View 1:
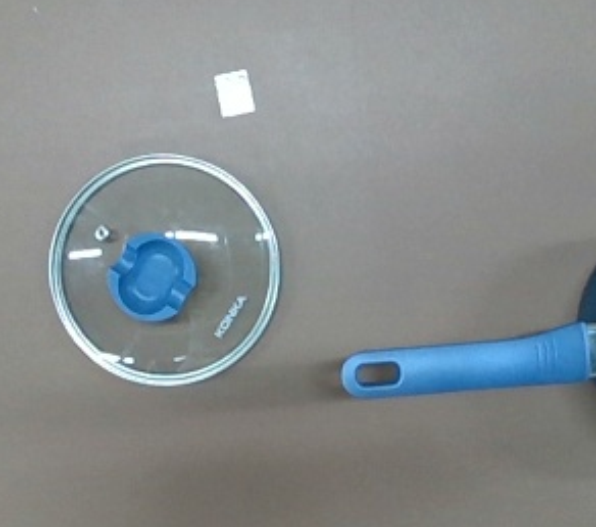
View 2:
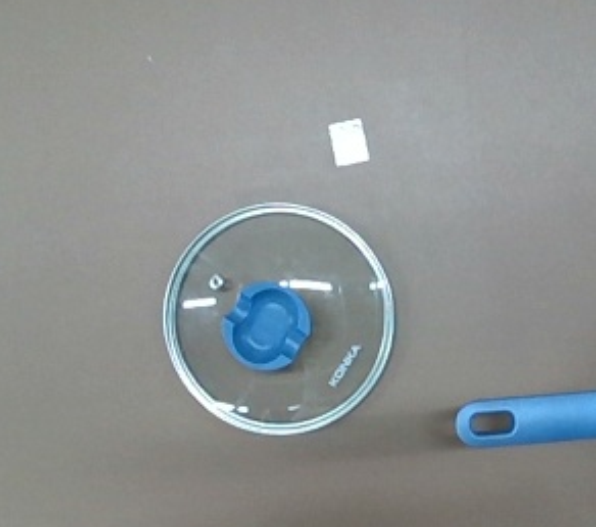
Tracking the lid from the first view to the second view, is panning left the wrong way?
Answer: yes
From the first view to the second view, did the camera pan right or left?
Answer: left
